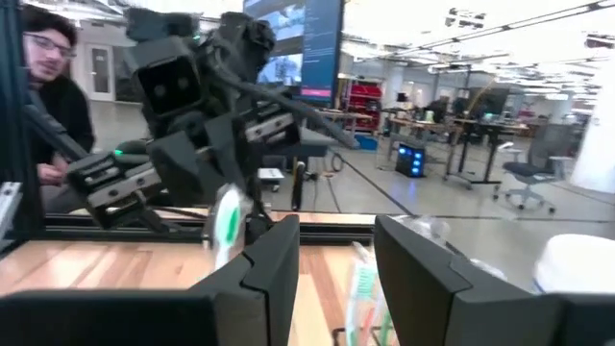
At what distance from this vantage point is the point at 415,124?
511.7cm

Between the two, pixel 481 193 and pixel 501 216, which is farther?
pixel 481 193

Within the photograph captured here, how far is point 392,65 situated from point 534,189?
293.6cm

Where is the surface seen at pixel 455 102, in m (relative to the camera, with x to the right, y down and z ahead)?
(2.381, -1.149, 4.978)

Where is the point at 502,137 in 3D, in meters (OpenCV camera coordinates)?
(3.132, -0.582, 4.985)

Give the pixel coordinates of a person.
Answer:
(43, 58)

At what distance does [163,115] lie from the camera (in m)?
0.242

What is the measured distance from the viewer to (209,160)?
24.8 cm

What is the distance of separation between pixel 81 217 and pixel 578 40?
6274 mm

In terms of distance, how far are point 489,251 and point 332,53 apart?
256.0 centimetres

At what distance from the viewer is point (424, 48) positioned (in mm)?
5063

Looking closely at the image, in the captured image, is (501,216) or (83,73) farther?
(83,73)

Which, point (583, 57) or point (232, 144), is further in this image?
point (583, 57)

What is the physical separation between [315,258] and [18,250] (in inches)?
19.95

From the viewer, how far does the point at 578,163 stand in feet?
15.848

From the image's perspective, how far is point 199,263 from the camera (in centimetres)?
53.8

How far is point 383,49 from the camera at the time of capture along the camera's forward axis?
5.129 m

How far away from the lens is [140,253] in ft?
1.805
